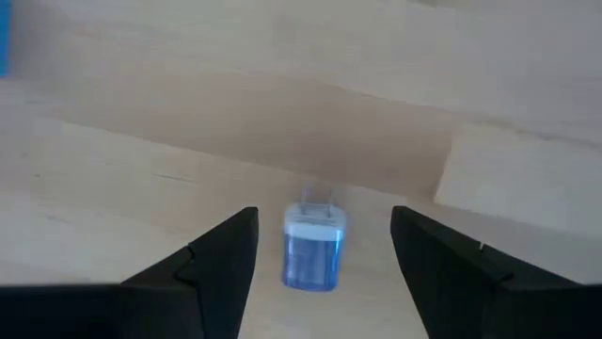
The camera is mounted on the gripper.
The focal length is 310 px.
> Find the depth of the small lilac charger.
14.8 cm
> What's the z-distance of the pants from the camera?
This photo doesn't show any pants.
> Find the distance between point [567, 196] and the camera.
16.3 cm
